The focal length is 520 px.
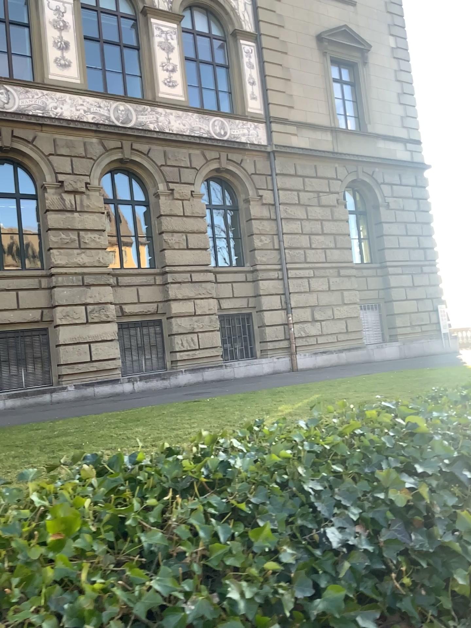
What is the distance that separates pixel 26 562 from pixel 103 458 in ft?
1.59

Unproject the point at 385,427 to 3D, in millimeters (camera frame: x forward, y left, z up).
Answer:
(1665, -484, -384)

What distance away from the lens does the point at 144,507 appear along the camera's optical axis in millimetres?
1243

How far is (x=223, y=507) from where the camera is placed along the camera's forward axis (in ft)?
4.03

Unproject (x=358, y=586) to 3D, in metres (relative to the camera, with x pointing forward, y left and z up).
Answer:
(1.07, -0.26, -0.58)

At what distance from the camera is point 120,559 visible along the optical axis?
1062mm

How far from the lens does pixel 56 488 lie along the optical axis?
1.26 m

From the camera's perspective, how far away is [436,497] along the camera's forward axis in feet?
4.34

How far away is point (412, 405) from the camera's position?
197cm

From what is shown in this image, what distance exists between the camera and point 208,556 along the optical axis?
42.7 inches

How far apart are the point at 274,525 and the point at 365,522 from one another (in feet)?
0.76

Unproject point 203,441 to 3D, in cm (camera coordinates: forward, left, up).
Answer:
(156, 9, -40)

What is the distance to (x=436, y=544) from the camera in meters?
1.21

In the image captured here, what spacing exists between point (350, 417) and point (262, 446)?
40 cm

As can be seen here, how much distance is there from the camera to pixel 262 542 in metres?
1.10
